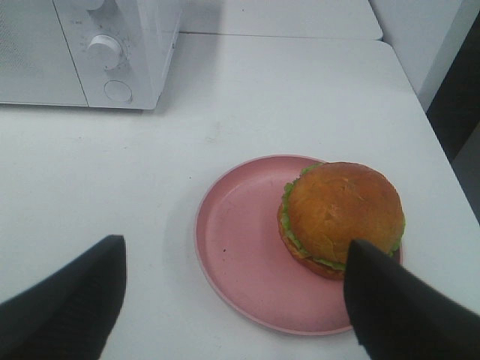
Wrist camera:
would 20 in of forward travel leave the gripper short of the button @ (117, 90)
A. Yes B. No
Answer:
B.
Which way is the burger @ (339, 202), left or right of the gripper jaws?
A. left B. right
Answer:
B.
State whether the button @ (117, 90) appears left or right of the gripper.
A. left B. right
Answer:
A.
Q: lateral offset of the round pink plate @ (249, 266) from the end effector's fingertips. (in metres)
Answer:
Right by 0.013 m.
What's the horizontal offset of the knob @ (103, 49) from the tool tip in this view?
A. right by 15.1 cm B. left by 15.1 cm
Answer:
B.
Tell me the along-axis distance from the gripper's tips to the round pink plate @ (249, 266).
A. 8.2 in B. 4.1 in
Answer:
A.
